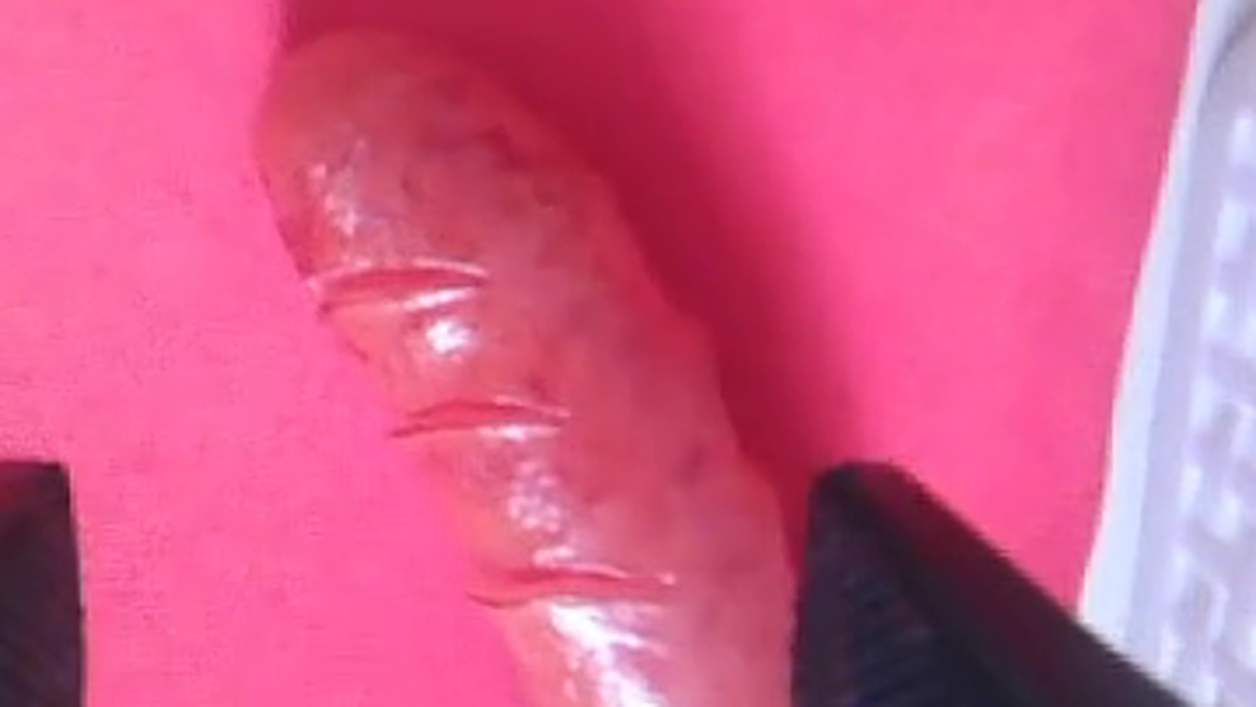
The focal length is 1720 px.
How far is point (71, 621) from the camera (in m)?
0.115
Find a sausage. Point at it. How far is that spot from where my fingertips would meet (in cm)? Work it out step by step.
Where the fingertips would meet: pixel (456, 592), depth ≈ 12.0 cm
Sausage: pixel (460, 246), depth ≈ 13.8 cm
Forward = object depth - fingertip depth = 13.8 - 12.0 = 1.8 cm
Right of the fingertips ≈ 0.1 cm
Down from the fingertips ≈ -2.3 cm
Straight-line distance = sqrt(forward^2 + right^2 + down^2) = sqrt(1.8^2 + 0.1^2 + (-2.3)^2) = 2.9 cm
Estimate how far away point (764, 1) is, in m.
0.157
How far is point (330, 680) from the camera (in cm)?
16.6
